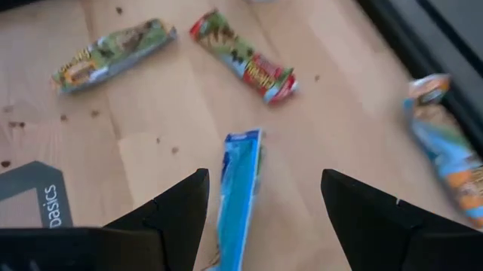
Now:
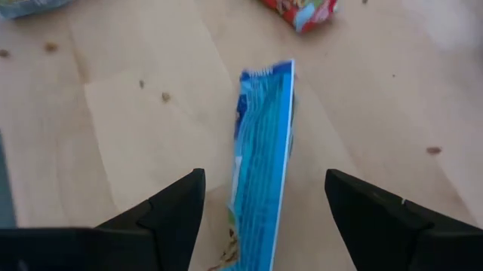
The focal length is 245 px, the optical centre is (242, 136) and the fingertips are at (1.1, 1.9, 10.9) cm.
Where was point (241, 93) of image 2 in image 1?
[226, 151]
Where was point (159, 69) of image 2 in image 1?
[170, 130]
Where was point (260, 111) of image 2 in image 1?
[237, 164]
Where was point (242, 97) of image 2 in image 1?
[226, 153]
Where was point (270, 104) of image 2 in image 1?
[243, 160]
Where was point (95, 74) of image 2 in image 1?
[125, 133]
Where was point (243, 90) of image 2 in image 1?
[227, 149]
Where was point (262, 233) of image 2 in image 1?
[234, 247]
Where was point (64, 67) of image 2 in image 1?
[103, 127]
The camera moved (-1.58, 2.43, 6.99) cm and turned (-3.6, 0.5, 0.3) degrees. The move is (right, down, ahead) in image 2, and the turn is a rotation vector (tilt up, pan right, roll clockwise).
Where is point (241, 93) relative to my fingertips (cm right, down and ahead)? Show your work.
Same point in image 1: (226, 151)
Lens distortion: small
Corrected for the turn = (226, 151) rotated by (3.6, -0.5, -0.3) degrees = (224, 136)
Parallax in y = 136 − 93 = 43 px
Pixels from centre = 136 − 136 = 0 px
Depth = (focal length × move down − pixels from centre × move ahead) / parallax = (245 × 2.43 − 0 × 6.99) / 43 = (595.35 − 0) / 43 = 595.35 / 43 = 13.8 cm
Right of the camera = (x − centre x) × depth / focal length = (241 − 242) × 13.8 / 245 = -0.1 cm
Down from the camera = (y − centre y) × depth / focal length = (93 − 136) × 13.8 / 245 = -2.4 cm
From the fingertips = (right, down, depth) − fingertips = (-0.1, -2.4, 13.8) − (1.1, 1.9, 10.9) = (-1.2, -4.3, 2.9) cm
Between the fingers? no
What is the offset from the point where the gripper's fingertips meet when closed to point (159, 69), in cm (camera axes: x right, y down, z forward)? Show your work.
Same point in image 1: (170, 130)
Lens distortion: small
Corrected for the turn = (170, 130) rotated by (3.6, -0.5, -0.3) degrees = (167, 115)
Parallax in y = 115 − 69 = 46 px
Pixels from centre = 115 − 136 = -21 px
Depth = (focal length × move down − pixels from centre × move ahead) / parallax = (245 × 2.43 − (-21) × 6.99) / 46 = (595.35 − (-146.79)) / 46 = 742.14 / 46 = 16.1 cm
Right of the camera = (x − centre x) × depth / focal length = (159 − 242) × 16.1 / 245 = -5.5 cm
Down from the camera = (y − centre y) × depth / focal length = (69 − 136) × 16.1 / 245 = -4.4 cm
From the fingertips = (right, down, depth) − fingertips = (-5.5, -4.4, 16.1) − (1.1, 1.9, 10.9) = (-6.6, -6.3, 5.2) cm
Between the fingers? no
